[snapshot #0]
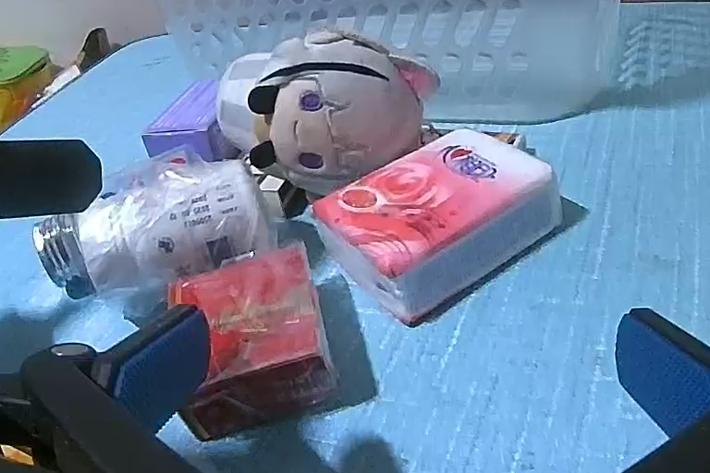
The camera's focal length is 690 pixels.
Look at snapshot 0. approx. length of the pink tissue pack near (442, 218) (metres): 0.080
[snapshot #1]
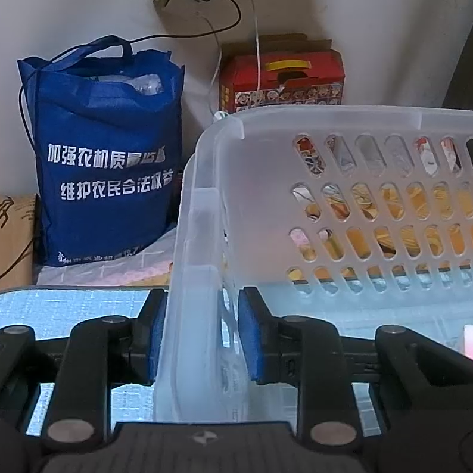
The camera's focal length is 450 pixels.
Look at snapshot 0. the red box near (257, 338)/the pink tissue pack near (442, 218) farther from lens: pink tissue pack
